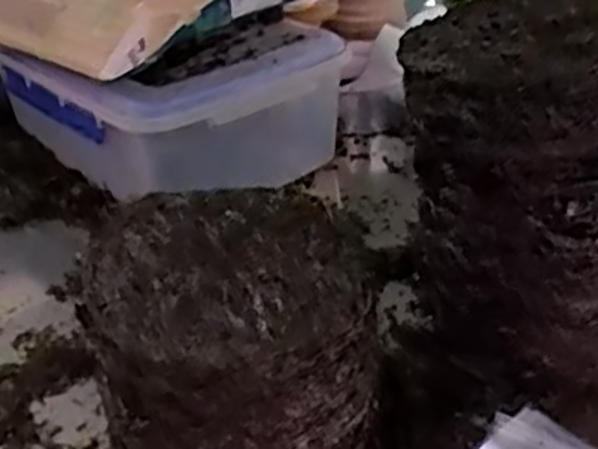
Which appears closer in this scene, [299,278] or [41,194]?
[299,278]

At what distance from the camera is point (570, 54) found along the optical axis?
53.6 centimetres

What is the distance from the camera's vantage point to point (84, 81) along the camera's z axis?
0.822m

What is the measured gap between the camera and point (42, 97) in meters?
0.936

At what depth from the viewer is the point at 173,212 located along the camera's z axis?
622mm

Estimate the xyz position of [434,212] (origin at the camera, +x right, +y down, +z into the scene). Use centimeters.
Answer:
(10.1, -0.9, 61.6)

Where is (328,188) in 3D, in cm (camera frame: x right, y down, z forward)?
(3.6, -4.3, 101.2)

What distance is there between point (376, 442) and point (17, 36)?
588 mm

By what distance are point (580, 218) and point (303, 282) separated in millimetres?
191

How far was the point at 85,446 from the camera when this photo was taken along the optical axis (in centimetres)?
63.1

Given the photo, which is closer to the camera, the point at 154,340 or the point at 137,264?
the point at 154,340

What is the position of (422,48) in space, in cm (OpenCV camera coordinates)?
(8.8, -12.6, 59.4)

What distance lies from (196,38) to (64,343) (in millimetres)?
345

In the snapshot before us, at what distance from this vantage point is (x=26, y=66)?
35.58 inches

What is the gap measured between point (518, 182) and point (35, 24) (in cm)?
56.1

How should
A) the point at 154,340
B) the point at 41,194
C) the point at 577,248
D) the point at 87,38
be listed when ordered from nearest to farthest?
the point at 154,340
the point at 577,248
the point at 87,38
the point at 41,194

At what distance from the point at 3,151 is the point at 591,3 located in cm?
68.3

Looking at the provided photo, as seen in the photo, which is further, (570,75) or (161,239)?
(161,239)

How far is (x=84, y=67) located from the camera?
816 mm

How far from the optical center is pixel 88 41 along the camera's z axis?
0.801 meters

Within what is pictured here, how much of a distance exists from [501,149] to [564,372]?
0.199 m

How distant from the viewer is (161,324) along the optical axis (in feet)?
1.712

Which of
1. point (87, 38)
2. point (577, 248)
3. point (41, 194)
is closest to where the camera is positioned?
point (577, 248)
